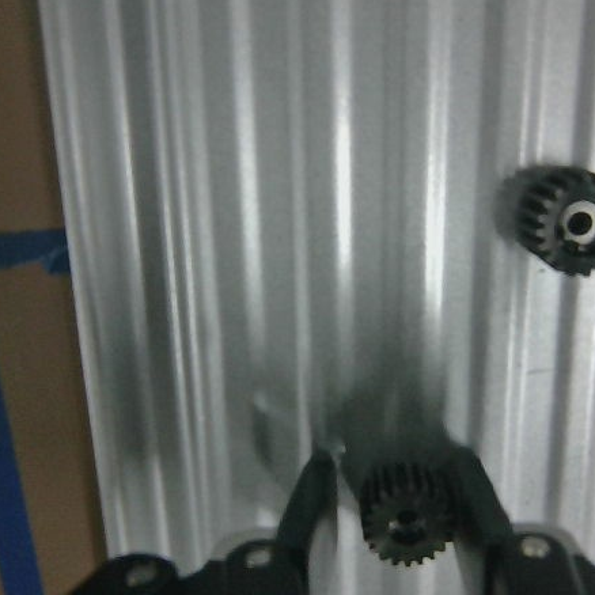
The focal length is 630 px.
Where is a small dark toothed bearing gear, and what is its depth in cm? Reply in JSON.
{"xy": [405, 499], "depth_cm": 14.2}
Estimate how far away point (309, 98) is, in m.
0.13
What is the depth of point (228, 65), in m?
0.13
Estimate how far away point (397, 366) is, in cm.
15.1
